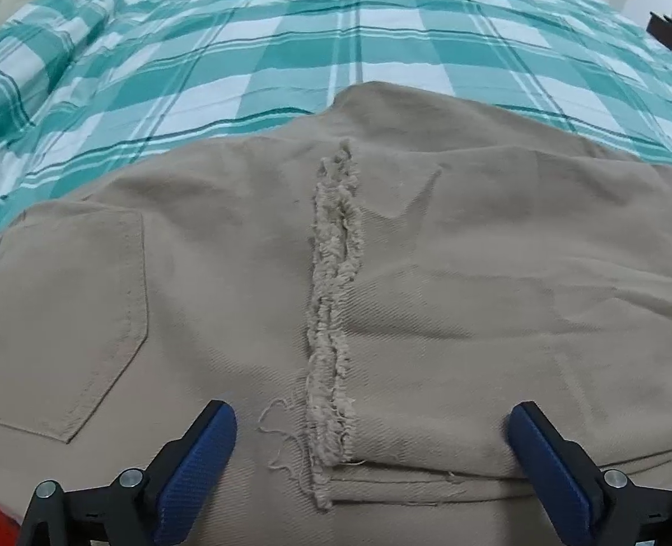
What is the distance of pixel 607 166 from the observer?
17.5 cm

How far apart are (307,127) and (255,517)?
0.195 meters

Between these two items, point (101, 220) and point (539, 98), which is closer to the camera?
point (101, 220)

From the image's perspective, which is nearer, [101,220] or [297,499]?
[297,499]

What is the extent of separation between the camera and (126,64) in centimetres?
34.8

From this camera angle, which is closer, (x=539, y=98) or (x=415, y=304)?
(x=415, y=304)

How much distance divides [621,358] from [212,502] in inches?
6.31

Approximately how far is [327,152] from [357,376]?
12.2 cm

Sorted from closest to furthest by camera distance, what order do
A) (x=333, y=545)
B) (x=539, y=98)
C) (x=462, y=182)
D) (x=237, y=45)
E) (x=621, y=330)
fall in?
(x=333, y=545), (x=621, y=330), (x=462, y=182), (x=539, y=98), (x=237, y=45)

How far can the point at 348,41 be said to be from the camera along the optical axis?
29.4cm

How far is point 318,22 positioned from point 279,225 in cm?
32.8

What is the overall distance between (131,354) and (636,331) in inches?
8.30

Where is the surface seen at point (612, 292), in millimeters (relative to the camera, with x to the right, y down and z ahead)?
(124, 5, 119)

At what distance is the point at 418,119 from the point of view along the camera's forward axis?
18.9cm

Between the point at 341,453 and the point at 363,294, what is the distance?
58mm

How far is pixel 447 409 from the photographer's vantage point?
9.9 centimetres

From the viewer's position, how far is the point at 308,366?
0.372 ft

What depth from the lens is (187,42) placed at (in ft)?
1.110

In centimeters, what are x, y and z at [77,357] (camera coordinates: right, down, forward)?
(-10.9, 3.1, 11.0)

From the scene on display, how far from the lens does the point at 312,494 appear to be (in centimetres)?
8.7

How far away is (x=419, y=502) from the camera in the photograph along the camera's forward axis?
0.086m

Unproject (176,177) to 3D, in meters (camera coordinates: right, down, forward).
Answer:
(-0.092, -0.056, 0.179)

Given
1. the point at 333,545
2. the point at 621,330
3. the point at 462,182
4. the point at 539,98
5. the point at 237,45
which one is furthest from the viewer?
the point at 237,45
